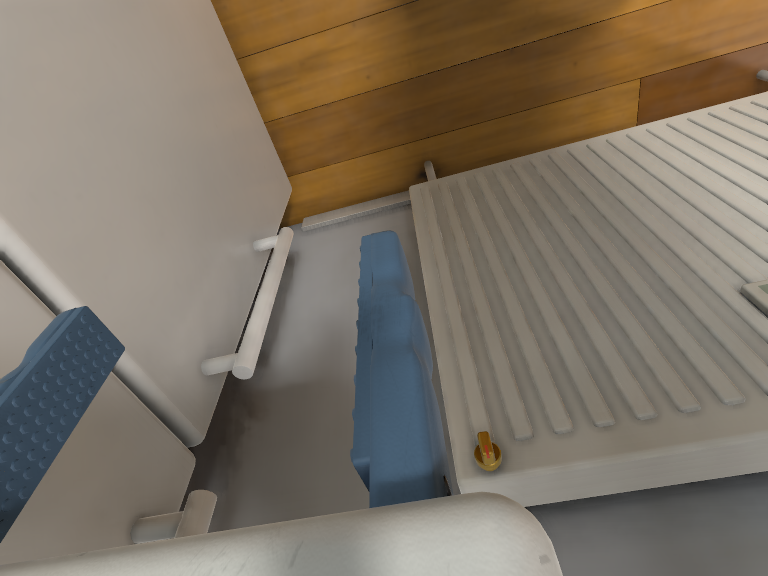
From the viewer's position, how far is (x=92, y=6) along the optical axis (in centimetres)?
42.3

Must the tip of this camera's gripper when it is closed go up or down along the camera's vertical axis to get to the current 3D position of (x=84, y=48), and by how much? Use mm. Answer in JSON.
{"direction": "up", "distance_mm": 218}

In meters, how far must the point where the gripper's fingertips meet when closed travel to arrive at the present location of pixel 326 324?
0.582

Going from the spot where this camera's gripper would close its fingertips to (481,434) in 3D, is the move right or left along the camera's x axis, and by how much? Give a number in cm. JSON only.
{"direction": "right", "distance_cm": 8.4}

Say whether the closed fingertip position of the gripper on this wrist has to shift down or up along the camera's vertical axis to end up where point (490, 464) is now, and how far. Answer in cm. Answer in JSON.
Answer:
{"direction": "down", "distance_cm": 15.0}

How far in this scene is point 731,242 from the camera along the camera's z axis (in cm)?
48.0

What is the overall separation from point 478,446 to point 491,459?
0.021 m

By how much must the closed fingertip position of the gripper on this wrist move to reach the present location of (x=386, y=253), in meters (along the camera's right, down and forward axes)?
(0.006, -0.002, -0.019)

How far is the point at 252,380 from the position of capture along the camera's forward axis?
2.131ft

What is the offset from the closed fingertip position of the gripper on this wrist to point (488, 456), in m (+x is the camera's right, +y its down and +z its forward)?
(0.087, 0.140, 0.196)

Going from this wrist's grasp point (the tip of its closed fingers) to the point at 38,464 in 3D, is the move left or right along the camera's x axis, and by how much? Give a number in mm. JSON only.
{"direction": "left", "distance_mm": 90}

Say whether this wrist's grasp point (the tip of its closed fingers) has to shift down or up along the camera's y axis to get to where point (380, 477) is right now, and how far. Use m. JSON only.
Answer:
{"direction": "down", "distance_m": 0.037}

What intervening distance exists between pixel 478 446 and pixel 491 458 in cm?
2.2

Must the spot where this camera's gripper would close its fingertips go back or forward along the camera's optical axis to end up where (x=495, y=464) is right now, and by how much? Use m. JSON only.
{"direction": "forward", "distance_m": 0.205}

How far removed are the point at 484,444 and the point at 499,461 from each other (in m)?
0.022

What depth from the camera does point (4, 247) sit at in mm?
290

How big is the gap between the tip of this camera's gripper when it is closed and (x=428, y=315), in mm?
528

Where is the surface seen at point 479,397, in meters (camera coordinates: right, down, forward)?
(0.092, 0.105, 0.406)

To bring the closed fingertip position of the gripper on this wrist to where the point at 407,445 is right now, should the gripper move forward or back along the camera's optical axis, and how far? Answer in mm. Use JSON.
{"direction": "back", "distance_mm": 67}

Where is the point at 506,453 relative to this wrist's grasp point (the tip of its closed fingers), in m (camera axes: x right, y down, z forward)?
(0.109, 0.149, 0.224)
